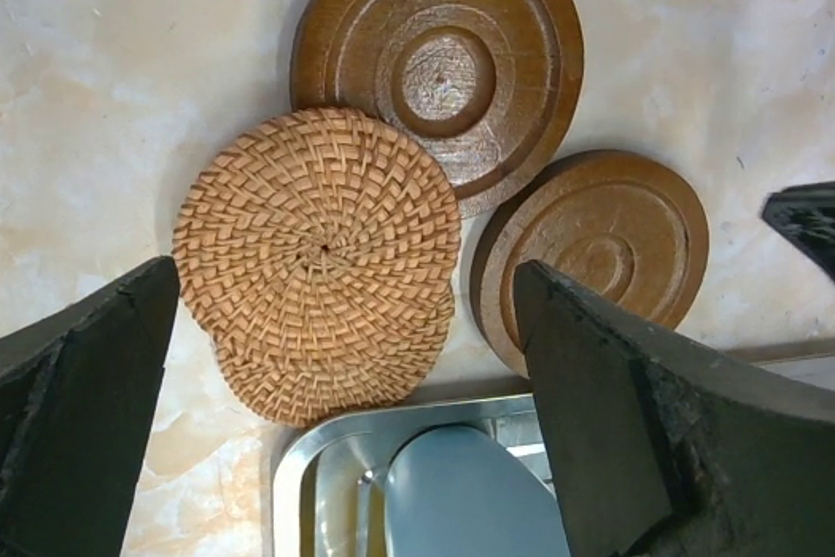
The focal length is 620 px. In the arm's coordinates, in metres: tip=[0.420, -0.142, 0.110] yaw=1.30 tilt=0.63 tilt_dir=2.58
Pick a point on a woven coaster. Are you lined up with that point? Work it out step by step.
Woven coaster: at (318, 231)
Going straight down, the gripper lands at: (304, 194)
Offset right in the picture ≈ 0.005 m
Offset up in the picture ≈ -0.015 m
Picture right, in the arm's axes = (cos(yaw), sin(yaw)) = (cos(1.30), sin(1.30)) = (0.267, 0.964)
Picture up, in the arm's axes = (-sin(yaw), cos(yaw)) = (-0.964, 0.267)
Move = offset right × picture right + offset up × picture up = 0.005 × (0.267, 0.964) + (-0.015) × (-0.964, 0.267) = (0.016, 0.001) m
New position = tip + move = (0.420, -0.142) + (0.016, 0.001) = (0.436, -0.141) m
Length of the move = √(0.016² + 0.001²) = 0.016 m
Lined up (within 0.02 m)? 0.016 < 0.02, so yes
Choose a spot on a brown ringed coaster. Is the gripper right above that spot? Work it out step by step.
Brown ringed coaster: at (611, 218)
Going straight down, the gripper lands at: (304, 194)
Offset right in the picture ≈ 0.132 m
Offset up in the picture ≈ -0.022 m
Picture right, in the arm's axes = (cos(yaw), sin(yaw)) = (cos(1.30), sin(1.30)) = (0.267, 0.964)
Picture up, in the arm's axes = (-sin(yaw), cos(yaw)) = (-0.964, 0.267)
Move = offset right × picture right + offset up × picture up = 0.132 × (0.267, 0.964) + (-0.022) × (-0.964, 0.267) = (0.056, 0.121) m
New position = tip + move = (0.420, -0.142) + (0.056, 0.121) = (0.476, -0.021) m
Length of the move = √(0.056² + 0.121²) = 0.133 m
Lined up (within 0.02 m)? 0.133 ≥ 0.02, so no
